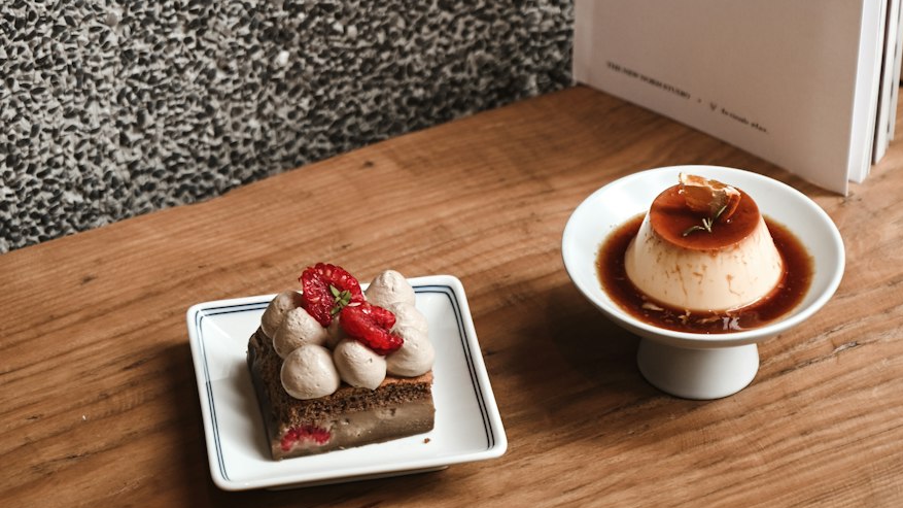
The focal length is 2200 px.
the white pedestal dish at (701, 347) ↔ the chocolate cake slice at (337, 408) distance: 155 millimetres.
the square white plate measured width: 124 millimetres.
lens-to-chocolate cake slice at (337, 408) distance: 911 millimetres.
